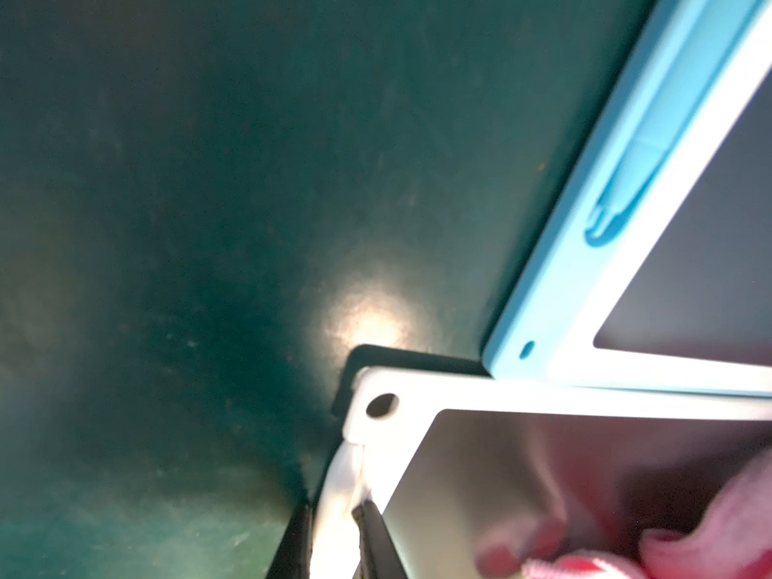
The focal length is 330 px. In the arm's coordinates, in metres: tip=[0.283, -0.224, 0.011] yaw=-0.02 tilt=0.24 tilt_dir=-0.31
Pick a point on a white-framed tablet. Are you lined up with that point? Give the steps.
White-framed tablet: pixel (606, 317)
Spot straight below the gripper: (338, 484)
Offset right in the picture ≈ 0.065 m
Offset up in the picture ≈ 0.047 m
Picture right, in the arm's axes = (cos(yaw), sin(yaw)) = (cos(-0.02), sin(-0.02)) = (1.000, -0.020)
Picture up, in the arm's axes = (-sin(yaw), cos(yaw)) = (0.020, 1.000)
Move = offset right * picture right + offset up * picture up = 0.065 * (1.000, -0.020) + 0.047 * (0.020, 1.000) = (0.066, 0.046) m
Goal = tip + move = (0.283, -0.224) + (0.066, 0.046) = (0.349, -0.178) m
Length of the move = sqrt(0.066^2 + 0.046^2) = 0.080 m
Lined up (within 0.02 m)? 0.080 >= 0.02, so no
